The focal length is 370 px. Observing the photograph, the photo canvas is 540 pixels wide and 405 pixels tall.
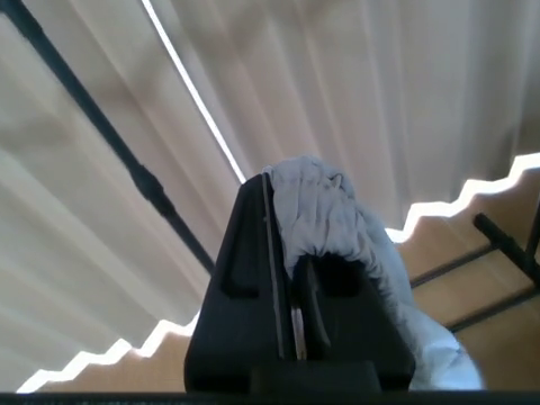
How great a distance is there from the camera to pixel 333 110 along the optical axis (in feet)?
3.012

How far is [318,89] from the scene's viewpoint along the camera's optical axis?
0.866 m

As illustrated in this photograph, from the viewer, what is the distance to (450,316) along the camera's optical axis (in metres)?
1.079

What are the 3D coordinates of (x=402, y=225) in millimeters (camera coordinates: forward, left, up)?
(1291, -453, -80)

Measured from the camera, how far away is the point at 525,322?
1005 millimetres

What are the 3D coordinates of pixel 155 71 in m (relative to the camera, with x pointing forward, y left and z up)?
(0.717, 0.229, 0.262)

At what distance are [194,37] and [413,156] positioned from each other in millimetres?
719

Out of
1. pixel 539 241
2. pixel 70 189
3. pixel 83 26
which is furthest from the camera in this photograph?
pixel 539 241

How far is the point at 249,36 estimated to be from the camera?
733mm

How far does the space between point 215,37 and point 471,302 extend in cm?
99.6

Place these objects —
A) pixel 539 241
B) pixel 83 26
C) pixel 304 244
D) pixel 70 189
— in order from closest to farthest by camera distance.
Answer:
pixel 304 244, pixel 83 26, pixel 70 189, pixel 539 241

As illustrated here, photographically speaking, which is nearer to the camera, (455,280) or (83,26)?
(83,26)

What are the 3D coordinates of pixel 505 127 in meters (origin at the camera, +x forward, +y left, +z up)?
(1.109, -0.690, 0.220)

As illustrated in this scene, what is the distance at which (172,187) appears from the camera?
0.922m

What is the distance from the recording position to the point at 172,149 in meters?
0.870

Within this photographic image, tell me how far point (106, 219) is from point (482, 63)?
1031mm

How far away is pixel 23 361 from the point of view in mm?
1252

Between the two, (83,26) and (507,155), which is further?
(507,155)

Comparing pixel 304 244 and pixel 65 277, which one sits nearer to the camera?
pixel 304 244

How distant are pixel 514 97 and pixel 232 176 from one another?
0.805 metres

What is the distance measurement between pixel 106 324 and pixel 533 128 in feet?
5.015

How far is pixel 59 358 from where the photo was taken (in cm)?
130.3

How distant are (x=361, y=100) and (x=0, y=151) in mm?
822
